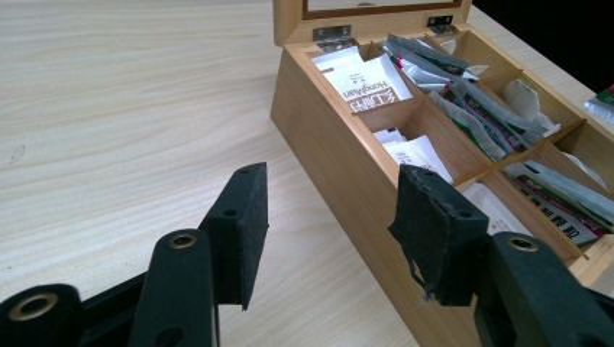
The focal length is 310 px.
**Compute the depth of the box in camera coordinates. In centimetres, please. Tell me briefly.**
The estimated depth of the box from the camera is 20.5 centimeters.

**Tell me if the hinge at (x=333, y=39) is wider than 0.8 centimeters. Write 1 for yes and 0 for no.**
1

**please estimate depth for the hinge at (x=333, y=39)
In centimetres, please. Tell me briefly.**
Seen from the camera, the hinge at (x=333, y=39) lies at a depth of 25.4 centimeters.

